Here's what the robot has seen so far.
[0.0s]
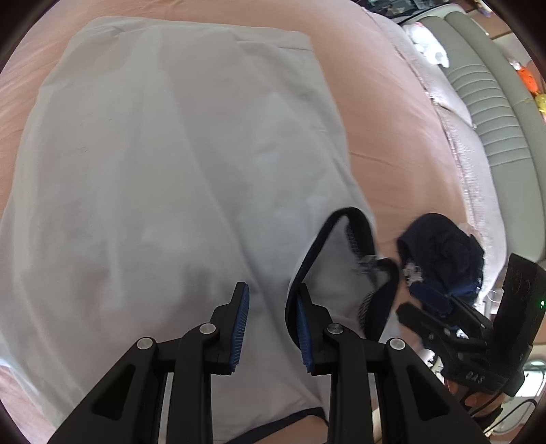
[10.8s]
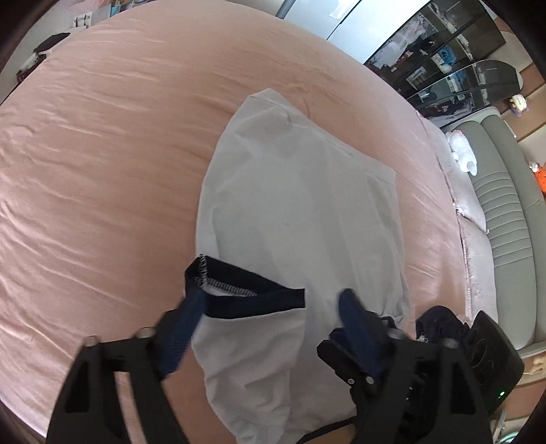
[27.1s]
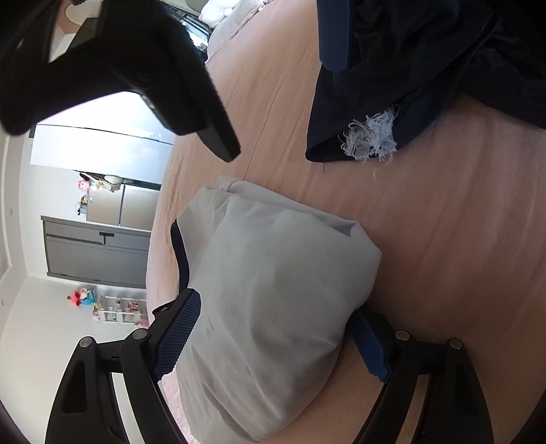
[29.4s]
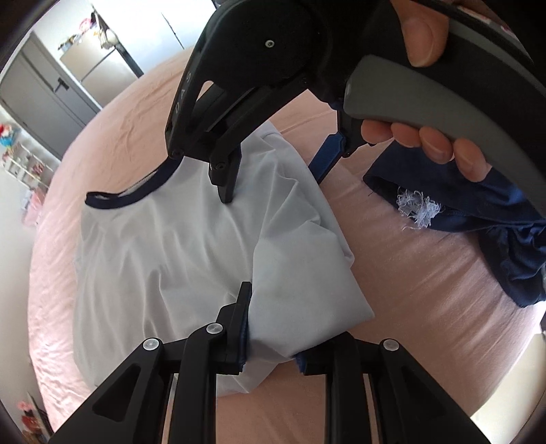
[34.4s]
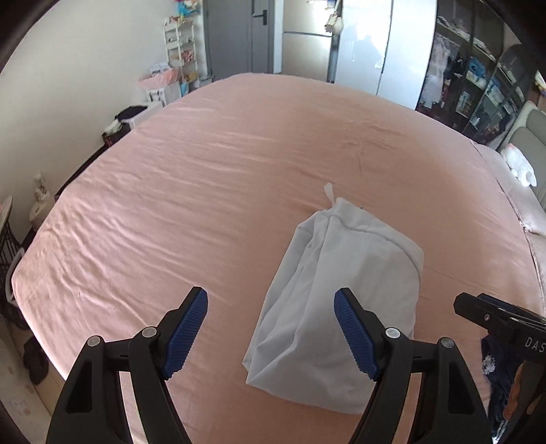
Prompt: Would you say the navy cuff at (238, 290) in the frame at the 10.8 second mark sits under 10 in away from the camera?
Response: Yes

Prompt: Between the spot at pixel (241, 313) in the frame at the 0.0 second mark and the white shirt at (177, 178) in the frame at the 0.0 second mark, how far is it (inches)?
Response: Around 4.1 in

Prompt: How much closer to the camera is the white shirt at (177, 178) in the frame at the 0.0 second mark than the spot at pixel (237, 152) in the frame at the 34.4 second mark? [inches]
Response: 11.1 in

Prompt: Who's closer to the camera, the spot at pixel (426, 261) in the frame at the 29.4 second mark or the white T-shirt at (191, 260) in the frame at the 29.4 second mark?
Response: The spot at pixel (426, 261) in the frame at the 29.4 second mark

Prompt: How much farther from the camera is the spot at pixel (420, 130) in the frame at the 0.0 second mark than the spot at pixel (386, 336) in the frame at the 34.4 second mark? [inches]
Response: 10.6 in

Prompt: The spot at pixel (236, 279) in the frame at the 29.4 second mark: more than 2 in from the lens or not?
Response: Yes

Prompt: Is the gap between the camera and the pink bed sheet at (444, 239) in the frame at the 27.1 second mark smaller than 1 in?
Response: No

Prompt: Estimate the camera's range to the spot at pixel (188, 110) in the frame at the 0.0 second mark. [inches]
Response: Around 5.8 in

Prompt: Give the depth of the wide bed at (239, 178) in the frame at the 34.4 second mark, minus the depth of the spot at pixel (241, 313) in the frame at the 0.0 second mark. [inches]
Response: 10.7 in

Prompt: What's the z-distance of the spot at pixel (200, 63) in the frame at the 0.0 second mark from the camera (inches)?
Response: Around 6.1 in

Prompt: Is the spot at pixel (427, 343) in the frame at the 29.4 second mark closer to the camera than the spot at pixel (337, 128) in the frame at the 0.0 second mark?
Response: Yes

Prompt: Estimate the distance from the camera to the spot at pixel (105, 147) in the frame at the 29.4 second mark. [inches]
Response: Around 15.0 in

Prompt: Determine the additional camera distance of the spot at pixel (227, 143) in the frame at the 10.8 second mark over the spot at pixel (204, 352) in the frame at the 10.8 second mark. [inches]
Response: Around 3.2 in

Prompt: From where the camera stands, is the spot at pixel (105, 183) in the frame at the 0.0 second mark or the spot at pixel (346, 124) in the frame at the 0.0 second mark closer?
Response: The spot at pixel (105, 183) in the frame at the 0.0 second mark

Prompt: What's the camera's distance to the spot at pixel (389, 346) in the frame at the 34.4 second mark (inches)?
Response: Around 2.5 in

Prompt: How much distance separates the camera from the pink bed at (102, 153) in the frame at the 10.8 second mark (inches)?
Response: Around 6.7 in

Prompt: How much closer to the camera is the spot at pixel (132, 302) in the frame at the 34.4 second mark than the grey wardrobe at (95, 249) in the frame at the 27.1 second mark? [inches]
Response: 70.4 in

